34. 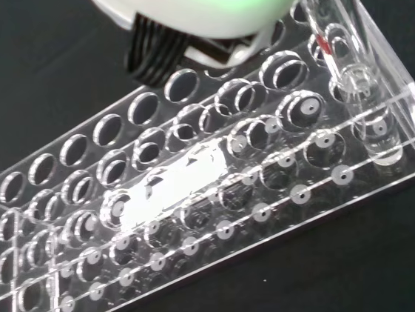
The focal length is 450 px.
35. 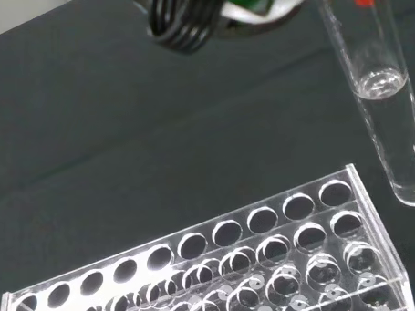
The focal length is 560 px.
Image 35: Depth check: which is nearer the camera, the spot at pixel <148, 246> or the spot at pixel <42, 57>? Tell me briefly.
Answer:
Pretty sure it's the spot at pixel <148, 246>.
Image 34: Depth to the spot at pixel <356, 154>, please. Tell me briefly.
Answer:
217 mm from the camera.
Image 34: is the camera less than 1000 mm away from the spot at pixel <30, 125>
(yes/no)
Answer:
Yes
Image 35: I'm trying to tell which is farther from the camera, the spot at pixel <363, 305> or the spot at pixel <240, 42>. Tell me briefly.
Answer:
The spot at pixel <240, 42> lies farther out.
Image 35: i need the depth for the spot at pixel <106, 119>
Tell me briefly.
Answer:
Roughly 582 mm.
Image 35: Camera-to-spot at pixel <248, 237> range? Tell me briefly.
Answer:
It's 349 mm away.
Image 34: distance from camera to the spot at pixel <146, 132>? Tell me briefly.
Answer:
I'd estimate 245 mm.
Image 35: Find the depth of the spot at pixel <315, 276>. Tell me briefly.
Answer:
About 328 mm.
